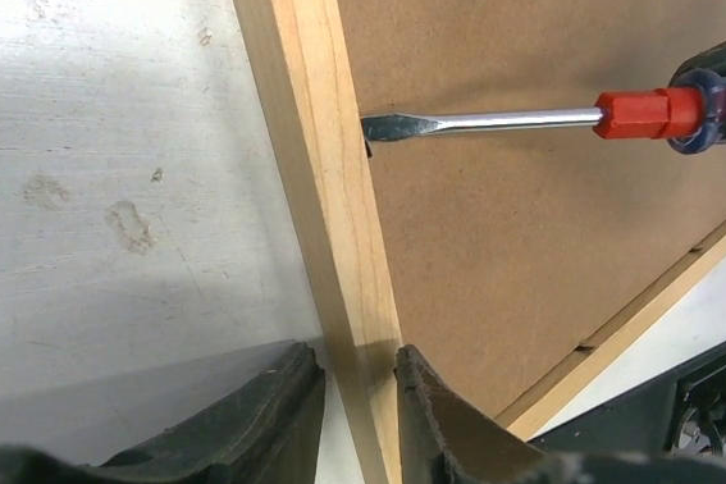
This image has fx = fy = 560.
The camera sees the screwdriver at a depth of 0.133 m.
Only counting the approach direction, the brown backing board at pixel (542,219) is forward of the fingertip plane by 0.061 m.
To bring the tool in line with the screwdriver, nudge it right.
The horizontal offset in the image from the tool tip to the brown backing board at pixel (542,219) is 0.064 m right.
